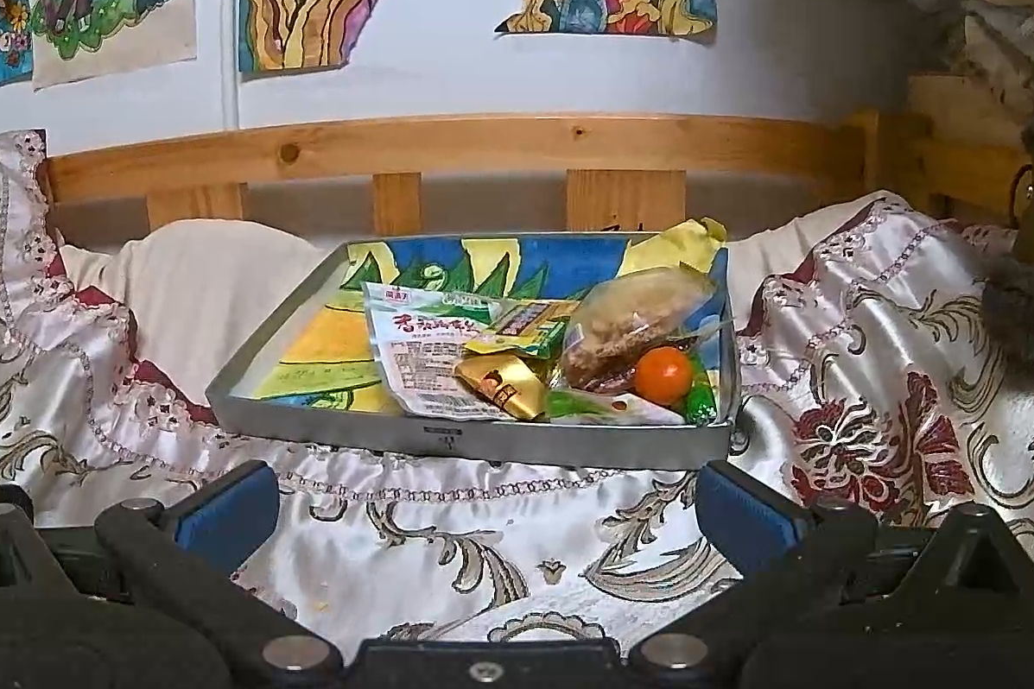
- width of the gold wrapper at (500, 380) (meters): 0.033
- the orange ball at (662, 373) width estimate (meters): 0.032
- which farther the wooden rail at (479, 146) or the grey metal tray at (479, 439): wooden rail
